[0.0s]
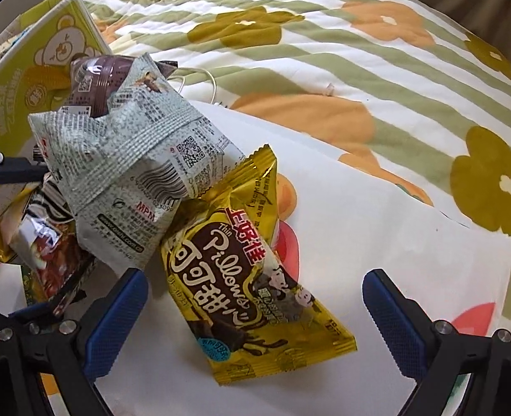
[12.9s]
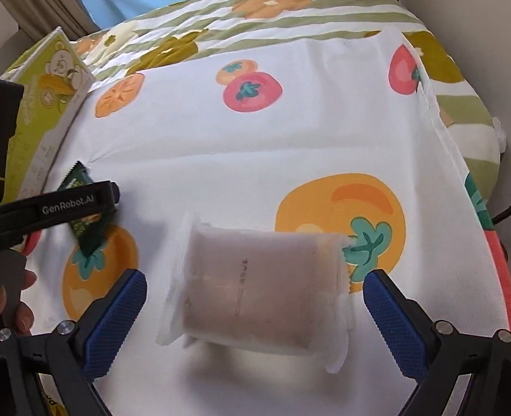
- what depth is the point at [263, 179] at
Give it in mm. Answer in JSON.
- {"answer_mm": 184}
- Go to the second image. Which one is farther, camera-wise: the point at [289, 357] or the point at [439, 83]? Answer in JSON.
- {"answer": "point at [439, 83]"}
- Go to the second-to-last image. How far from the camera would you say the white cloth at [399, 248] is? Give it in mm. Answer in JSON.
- {"answer_mm": 154}
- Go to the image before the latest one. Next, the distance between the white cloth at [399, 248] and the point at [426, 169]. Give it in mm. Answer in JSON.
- {"answer_mm": 285}
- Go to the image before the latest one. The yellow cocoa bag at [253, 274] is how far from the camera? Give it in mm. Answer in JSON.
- {"answer_mm": 110}
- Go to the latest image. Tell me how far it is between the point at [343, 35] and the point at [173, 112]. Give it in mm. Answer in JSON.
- {"answer_mm": 554}
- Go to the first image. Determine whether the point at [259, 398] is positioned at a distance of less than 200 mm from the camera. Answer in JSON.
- {"answer": true}
